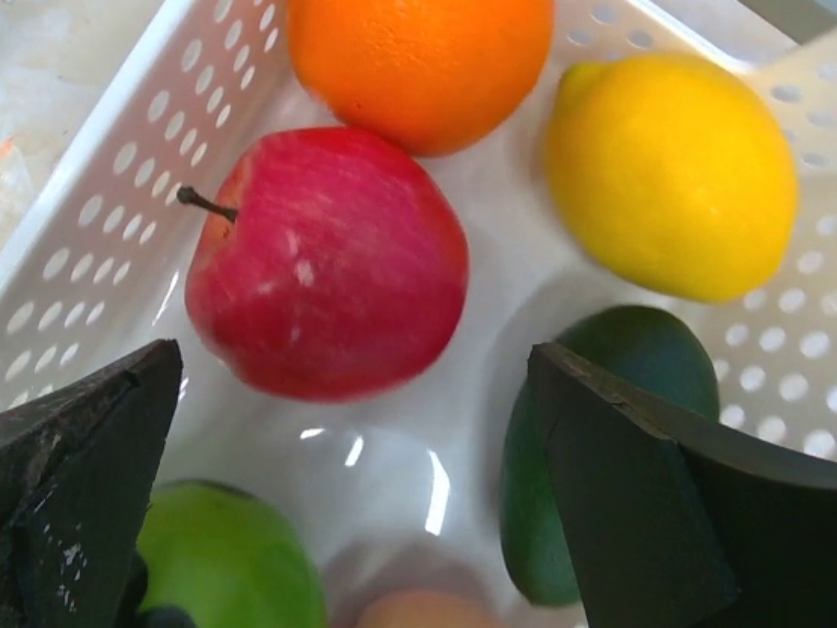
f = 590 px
**How much is the width of the red apple at pixel x=331, y=266, in mm?**
I'd put it at 76 mm.

**From where this photo was taken, how far away is the lemon at pixel x=668, y=166, in mm?**
Approximately 164 mm.

**how far away is the lemon at pixel x=668, y=166 from the white basket at pixel x=385, y=480
Give it in mm.**
About 140 mm apart.

**So how far away from us is the white basket at pixel x=385, y=480 in this picture, in mm?**
Roughly 213 mm.

